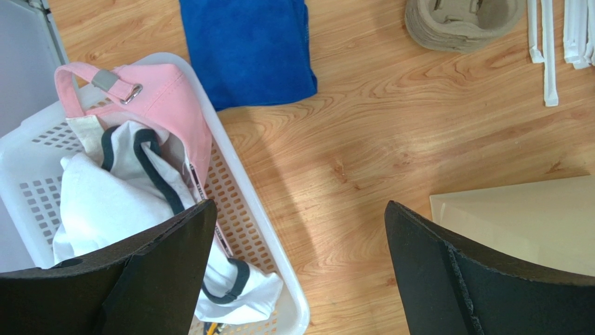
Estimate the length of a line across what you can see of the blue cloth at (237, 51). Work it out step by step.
Physical span ≈ 15.6 cm
Opposite edges: (190, 56), (308, 44)
Span in the image = √((308 - 190)² + (56 - 44)²) = 119 px
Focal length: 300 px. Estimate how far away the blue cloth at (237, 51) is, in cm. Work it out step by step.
Distance = focal length · physical span / span in the image = 300 · 15.6 / 119 = 39.3 cm
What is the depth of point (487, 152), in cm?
40.2
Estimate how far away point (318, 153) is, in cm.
41.9
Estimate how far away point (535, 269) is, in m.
0.072
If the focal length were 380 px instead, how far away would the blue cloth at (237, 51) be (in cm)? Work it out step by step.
Distance = focal length · physical span / span in the image = 380 · 15.6 / 119 = 49.8 cm
